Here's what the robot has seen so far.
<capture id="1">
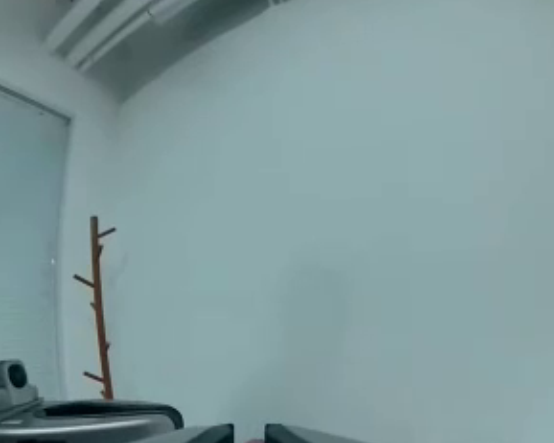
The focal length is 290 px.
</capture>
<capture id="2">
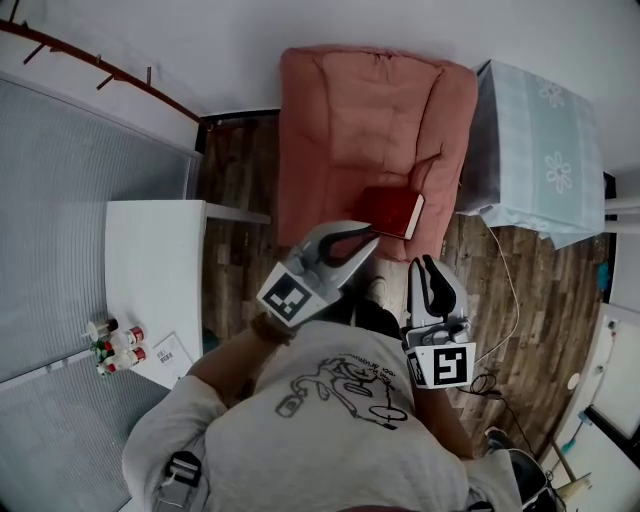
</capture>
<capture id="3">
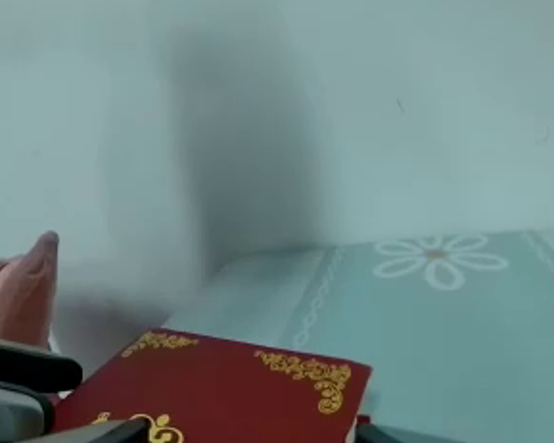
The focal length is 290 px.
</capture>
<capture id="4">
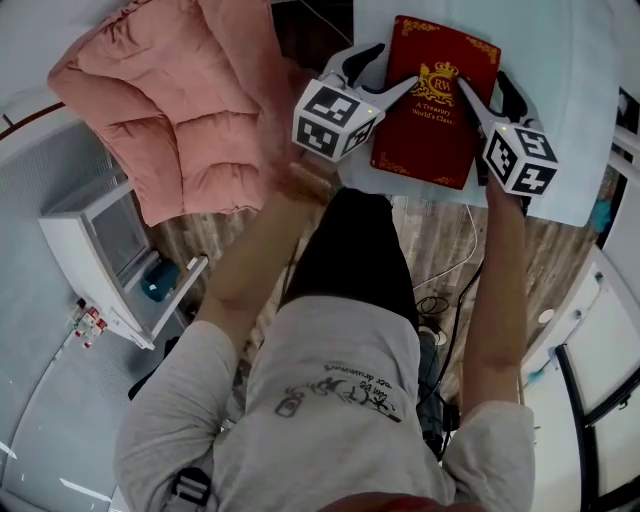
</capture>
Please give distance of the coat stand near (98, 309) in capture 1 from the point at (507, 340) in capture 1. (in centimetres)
Estimated: 146.5 cm.
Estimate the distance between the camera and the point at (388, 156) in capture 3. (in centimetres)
Somewhere near 39.5 cm.
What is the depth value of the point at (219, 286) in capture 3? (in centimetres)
Somewhere near 42.1 cm.
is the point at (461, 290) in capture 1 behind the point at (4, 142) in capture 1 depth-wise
Nope.
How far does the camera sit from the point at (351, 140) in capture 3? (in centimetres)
The camera is 40.5 cm from the point at (351, 140) in capture 3.
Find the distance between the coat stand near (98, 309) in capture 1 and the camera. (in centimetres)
That's 106.6 cm.
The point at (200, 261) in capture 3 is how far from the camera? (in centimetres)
It's 53.2 cm away.
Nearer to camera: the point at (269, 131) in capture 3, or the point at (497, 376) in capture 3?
The point at (497, 376) in capture 3 is nearer.
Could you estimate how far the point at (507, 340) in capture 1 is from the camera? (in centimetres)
Approximately 63.1 cm.
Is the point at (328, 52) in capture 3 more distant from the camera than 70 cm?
Nope.
